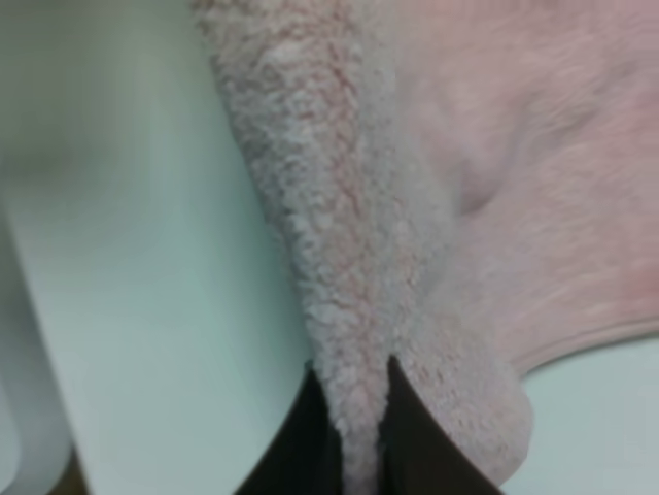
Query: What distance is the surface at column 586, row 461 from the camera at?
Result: approx. 26.4 centimetres
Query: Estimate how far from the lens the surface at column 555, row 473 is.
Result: approx. 26.4 centimetres
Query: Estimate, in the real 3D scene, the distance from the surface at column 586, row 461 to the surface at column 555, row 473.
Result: approx. 1.4 centimetres
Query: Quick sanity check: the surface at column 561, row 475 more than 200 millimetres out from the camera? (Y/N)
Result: Y
